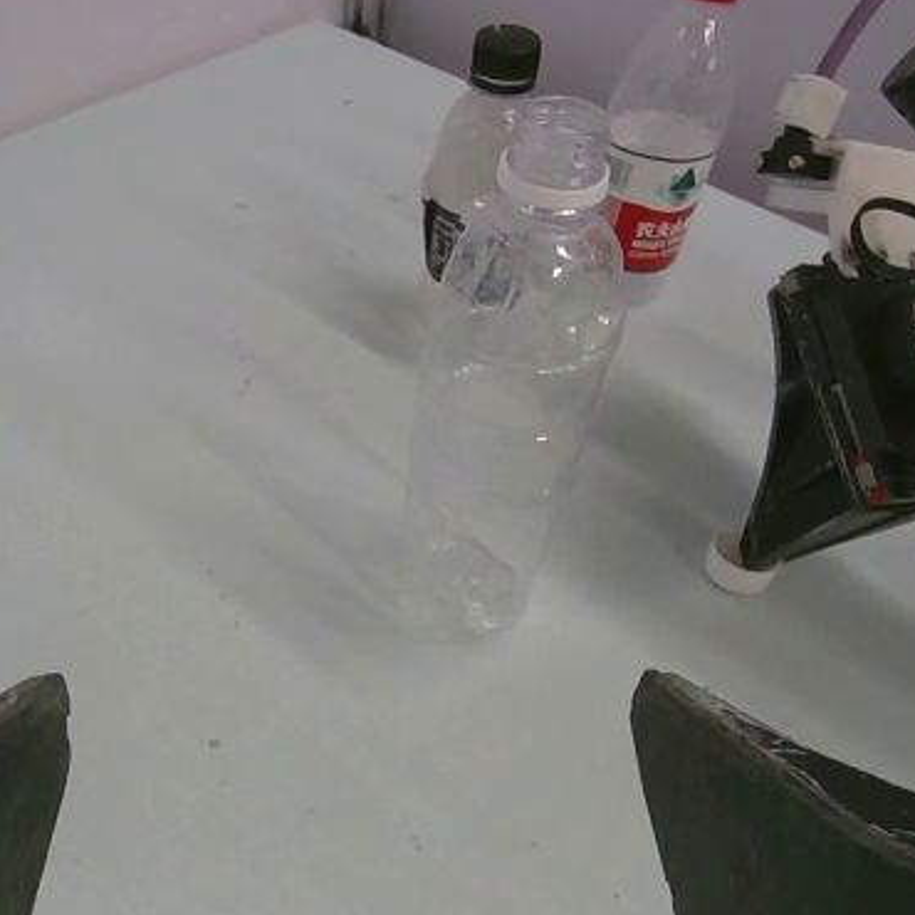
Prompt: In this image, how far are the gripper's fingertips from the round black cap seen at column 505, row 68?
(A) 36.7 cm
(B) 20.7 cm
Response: (A) 36.7 cm

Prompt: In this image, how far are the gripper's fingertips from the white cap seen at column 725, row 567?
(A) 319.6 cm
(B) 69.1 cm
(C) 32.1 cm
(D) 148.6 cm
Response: (C) 32.1 cm

